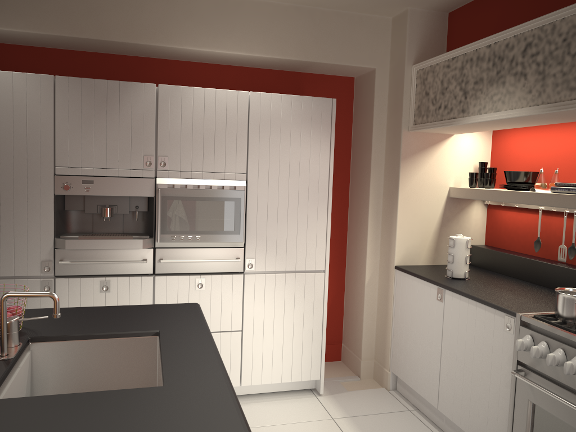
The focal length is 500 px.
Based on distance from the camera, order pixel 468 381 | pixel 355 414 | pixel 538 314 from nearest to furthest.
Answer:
pixel 538 314, pixel 468 381, pixel 355 414

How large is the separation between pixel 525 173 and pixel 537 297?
90 centimetres

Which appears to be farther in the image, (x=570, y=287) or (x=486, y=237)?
(x=486, y=237)

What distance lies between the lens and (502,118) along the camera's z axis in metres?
2.88

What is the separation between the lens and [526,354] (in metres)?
2.58

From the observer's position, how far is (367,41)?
158 inches

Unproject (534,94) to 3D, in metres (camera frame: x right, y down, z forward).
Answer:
(1.31, -0.63, 2.66)

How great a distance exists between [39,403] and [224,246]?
2149mm

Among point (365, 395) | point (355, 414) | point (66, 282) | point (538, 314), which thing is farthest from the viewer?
point (365, 395)

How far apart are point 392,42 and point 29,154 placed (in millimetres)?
2824

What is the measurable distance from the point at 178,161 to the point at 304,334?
1582mm

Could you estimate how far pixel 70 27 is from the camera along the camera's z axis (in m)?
3.42

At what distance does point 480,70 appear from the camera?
3094 millimetres

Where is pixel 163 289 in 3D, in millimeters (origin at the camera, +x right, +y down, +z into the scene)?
(-856, 527, 3442)

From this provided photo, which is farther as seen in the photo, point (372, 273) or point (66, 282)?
point (372, 273)

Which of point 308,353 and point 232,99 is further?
point 308,353

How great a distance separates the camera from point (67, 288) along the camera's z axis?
3.27m

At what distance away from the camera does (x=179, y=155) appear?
3.39 metres

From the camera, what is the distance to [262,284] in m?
3.64

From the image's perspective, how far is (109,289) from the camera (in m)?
3.34

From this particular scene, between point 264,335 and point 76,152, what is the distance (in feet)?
5.94

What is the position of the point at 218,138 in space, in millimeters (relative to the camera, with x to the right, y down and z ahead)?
(-482, -516, 3458)

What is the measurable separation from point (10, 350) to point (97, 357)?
338mm
